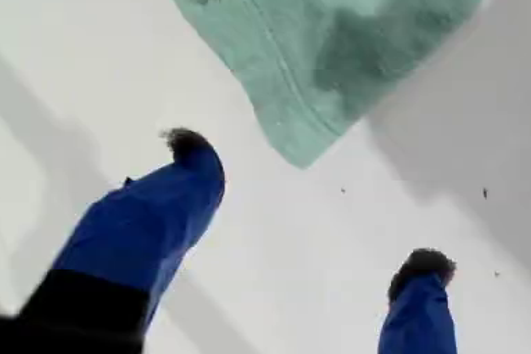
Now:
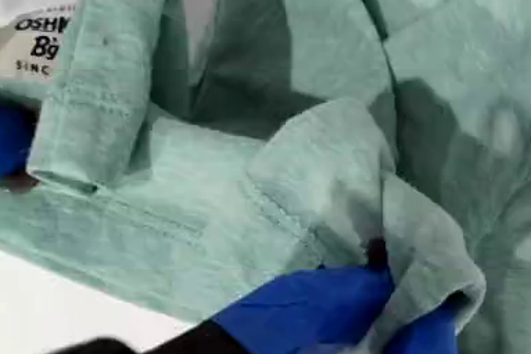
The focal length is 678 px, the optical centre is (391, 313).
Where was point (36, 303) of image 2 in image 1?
out of view
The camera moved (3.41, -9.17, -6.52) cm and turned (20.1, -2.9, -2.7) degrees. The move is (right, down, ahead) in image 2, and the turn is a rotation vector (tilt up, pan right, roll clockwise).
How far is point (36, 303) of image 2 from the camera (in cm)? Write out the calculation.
Same point in image 1: out of view, so can't triangulate
Depth ≈ 36.5 cm
